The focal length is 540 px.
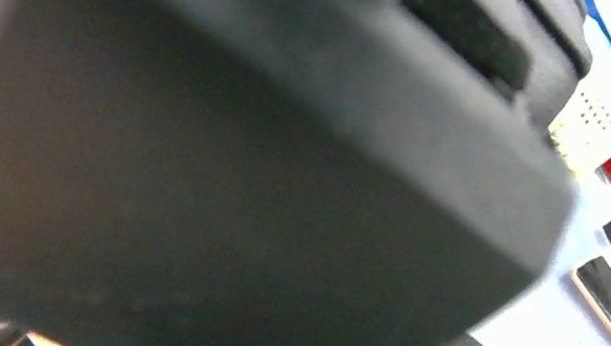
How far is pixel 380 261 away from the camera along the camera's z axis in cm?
4.8

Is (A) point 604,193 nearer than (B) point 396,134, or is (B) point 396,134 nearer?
(B) point 396,134

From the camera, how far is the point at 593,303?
22.36 inches

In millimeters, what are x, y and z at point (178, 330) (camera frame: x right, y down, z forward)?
(-12, 15, 52)

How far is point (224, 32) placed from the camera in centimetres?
4.1

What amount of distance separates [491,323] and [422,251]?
1.627ft

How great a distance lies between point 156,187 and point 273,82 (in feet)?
0.045

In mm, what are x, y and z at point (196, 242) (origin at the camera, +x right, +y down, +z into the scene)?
(-10, 6, 48)

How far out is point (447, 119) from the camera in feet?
0.151

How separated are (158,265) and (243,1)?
2.4 cm

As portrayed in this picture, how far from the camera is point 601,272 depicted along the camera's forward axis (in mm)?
603

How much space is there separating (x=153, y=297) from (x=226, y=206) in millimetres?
12

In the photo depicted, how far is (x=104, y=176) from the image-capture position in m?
0.046

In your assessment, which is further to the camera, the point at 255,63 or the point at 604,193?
the point at 604,193

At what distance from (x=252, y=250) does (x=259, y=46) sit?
0.059 ft

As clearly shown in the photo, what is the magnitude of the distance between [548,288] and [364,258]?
58.7cm

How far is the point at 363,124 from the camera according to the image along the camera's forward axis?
0.142ft

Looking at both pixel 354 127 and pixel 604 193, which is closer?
pixel 354 127

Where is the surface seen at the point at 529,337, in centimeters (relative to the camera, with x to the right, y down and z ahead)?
(22.1, 16.3, 50.4)

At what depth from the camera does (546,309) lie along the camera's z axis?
1.767ft

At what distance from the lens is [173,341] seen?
0.053m
